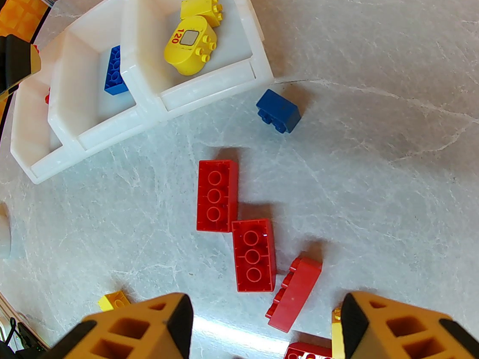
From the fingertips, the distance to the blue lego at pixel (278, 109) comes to 18.0 cm.
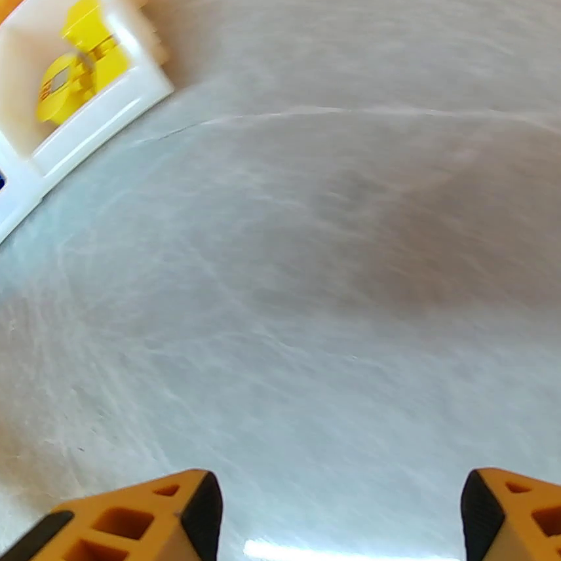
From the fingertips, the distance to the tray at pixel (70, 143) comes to 25.4 cm.
